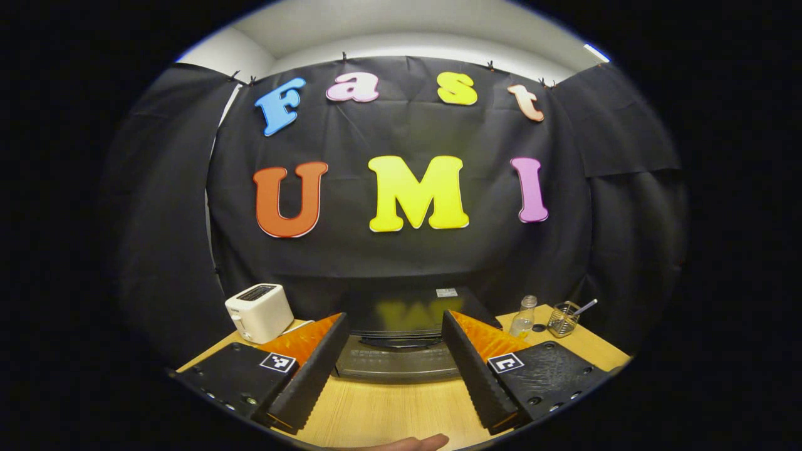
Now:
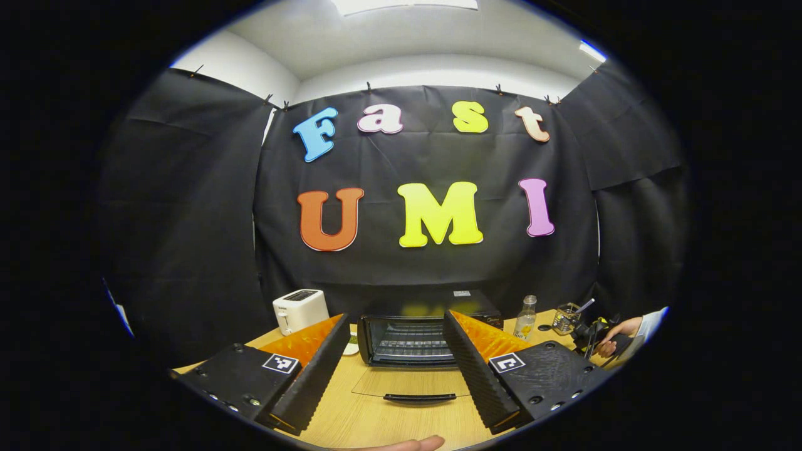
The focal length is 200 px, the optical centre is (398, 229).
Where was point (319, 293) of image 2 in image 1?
[278, 288]
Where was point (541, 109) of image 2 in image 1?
[535, 90]
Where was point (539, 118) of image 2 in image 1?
[533, 97]
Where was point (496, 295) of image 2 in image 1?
[481, 288]
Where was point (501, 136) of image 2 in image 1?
[491, 111]
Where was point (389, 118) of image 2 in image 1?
[363, 86]
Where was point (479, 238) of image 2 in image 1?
[464, 222]
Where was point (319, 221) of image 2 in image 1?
[277, 202]
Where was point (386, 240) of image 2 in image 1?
[354, 224]
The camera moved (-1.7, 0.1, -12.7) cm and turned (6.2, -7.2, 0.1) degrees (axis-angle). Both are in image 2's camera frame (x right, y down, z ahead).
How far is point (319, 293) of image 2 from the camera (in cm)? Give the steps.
Same point in image 1: (278, 288)
Lens distortion: too large to triangulate
Estimated depth ≈ 64.2 cm
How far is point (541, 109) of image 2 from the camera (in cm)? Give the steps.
Same point in image 1: (535, 90)
Lens distortion: too large to triangulate
Estimated depth ≈ 71.2 cm
